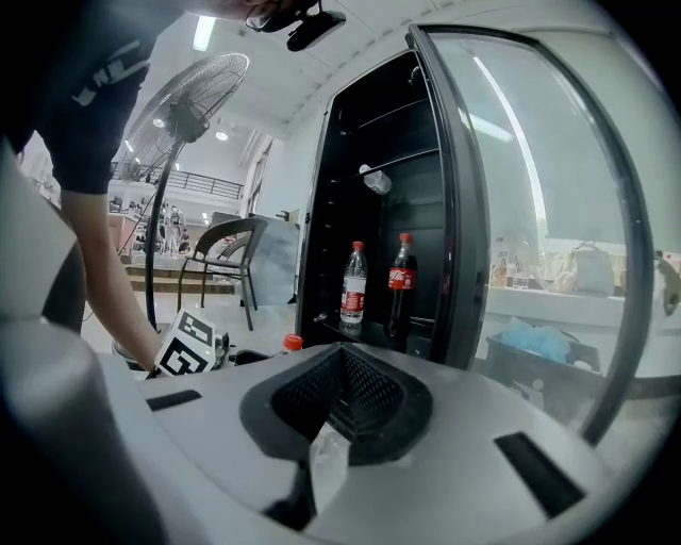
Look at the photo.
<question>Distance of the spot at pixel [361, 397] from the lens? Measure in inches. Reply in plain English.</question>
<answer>The distance between the lens and the spot at pixel [361, 397] is 3.3 in.</answer>
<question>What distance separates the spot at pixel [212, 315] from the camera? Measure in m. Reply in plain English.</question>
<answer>The z-distance from the camera to the spot at pixel [212, 315] is 0.918 m.</answer>
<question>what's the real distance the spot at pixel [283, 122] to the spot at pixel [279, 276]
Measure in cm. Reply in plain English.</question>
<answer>From the spot at pixel [283, 122] to the spot at pixel [279, 276] it is 310.5 cm.</answer>
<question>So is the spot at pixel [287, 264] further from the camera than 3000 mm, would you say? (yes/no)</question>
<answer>no</answer>
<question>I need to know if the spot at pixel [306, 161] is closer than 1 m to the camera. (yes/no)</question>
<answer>no</answer>
